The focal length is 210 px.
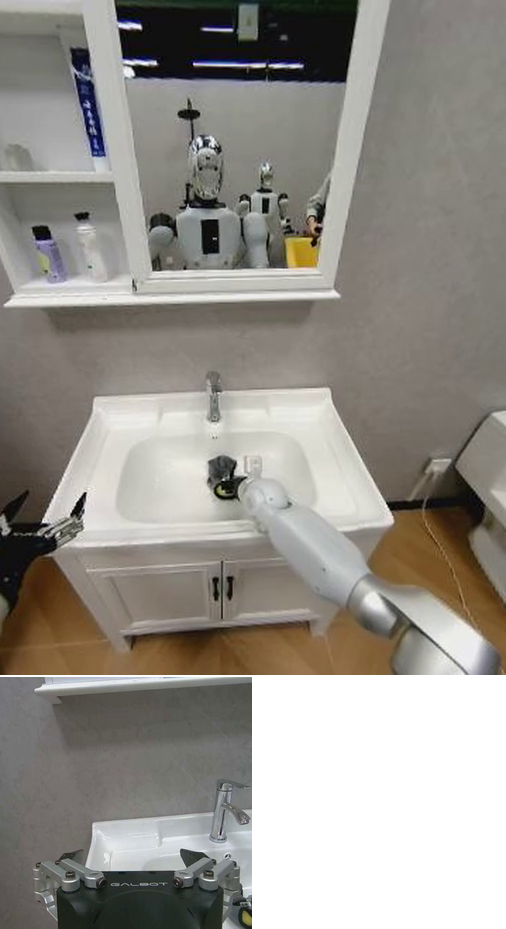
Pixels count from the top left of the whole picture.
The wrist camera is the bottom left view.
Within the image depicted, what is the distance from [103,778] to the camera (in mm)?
645

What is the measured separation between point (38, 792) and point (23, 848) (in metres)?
0.210

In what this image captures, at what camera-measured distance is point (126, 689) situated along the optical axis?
487 millimetres

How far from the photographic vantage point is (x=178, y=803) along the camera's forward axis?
68.3cm

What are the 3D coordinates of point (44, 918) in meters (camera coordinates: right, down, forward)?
(-0.321, 0.455, 0.793)

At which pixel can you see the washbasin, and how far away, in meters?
(126,835), 0.655 meters

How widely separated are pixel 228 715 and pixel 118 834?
48.8cm

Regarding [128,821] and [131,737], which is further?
[128,821]

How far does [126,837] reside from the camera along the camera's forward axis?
65.1 cm

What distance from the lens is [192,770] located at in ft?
2.151

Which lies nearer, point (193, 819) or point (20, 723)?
point (20, 723)

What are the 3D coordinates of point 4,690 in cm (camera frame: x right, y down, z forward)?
(-33.9, -31.5, 56.7)

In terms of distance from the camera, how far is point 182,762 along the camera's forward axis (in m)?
0.646

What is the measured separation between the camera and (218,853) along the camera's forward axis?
23.74 inches

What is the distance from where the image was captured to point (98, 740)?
61.3 cm

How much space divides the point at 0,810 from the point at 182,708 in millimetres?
649

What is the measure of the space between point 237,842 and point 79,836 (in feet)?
1.660
